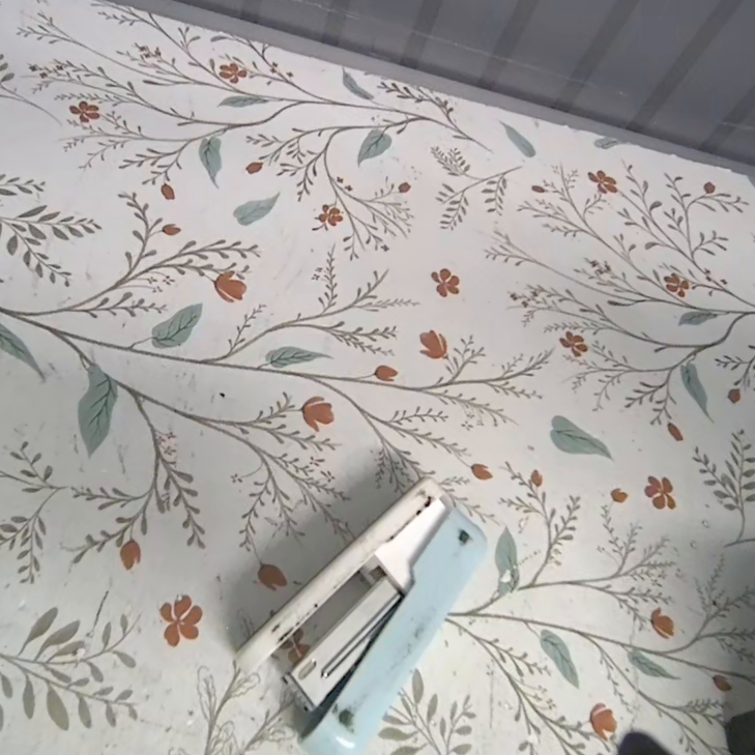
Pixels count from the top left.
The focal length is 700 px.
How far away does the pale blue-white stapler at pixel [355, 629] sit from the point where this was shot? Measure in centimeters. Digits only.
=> 25.3
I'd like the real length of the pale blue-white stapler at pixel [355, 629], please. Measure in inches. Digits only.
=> 3.6
